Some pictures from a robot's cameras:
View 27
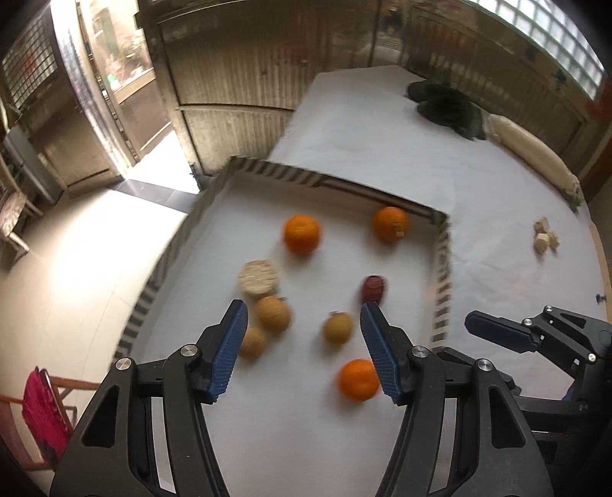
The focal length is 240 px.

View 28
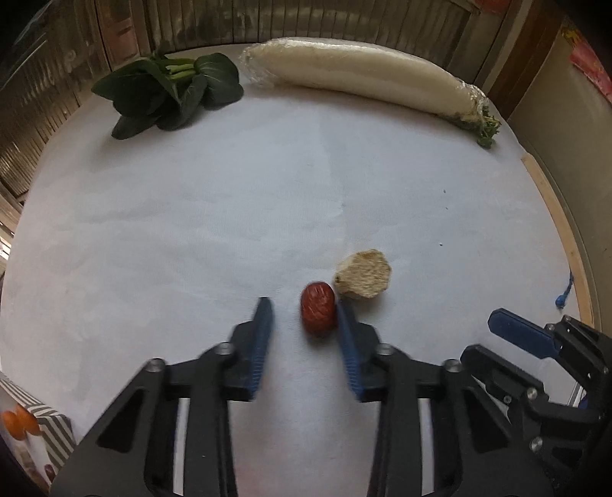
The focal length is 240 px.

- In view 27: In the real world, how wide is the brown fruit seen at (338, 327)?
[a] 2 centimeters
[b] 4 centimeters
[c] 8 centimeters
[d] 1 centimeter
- a
